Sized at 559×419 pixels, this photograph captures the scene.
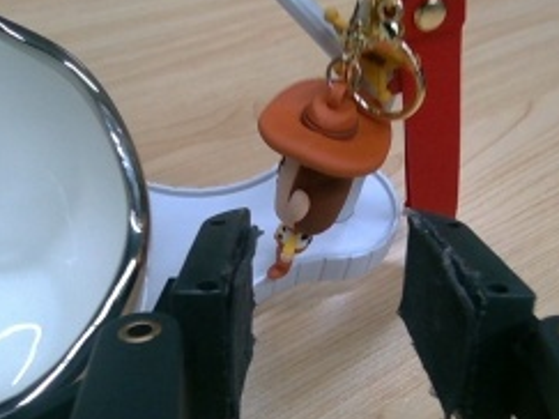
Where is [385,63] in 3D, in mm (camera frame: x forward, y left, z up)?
(134, -28, 39)

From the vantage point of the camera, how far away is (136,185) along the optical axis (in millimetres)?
128

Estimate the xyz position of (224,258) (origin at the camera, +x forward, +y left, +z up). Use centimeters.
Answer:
(8.5, 0.9, -0.8)

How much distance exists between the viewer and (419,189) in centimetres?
17.3

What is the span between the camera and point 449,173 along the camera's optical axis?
0.168 m

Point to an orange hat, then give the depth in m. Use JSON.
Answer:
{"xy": [323, 160], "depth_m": 0.128}

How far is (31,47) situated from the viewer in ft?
0.437

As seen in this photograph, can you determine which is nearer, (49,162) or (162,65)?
(49,162)

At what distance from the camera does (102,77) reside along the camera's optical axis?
264mm

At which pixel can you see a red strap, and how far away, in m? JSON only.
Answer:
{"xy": [431, 86], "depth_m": 0.140}

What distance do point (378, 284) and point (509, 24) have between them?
0.234 metres

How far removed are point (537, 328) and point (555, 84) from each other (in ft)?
0.912

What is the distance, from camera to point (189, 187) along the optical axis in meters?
0.224

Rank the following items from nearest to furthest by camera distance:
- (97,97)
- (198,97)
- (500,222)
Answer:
(97,97) < (500,222) < (198,97)

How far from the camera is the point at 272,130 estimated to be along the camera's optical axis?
13.3cm

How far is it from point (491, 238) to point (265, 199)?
103 mm

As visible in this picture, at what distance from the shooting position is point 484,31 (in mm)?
328

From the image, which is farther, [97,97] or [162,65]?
[162,65]

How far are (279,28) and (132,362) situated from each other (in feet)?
0.910
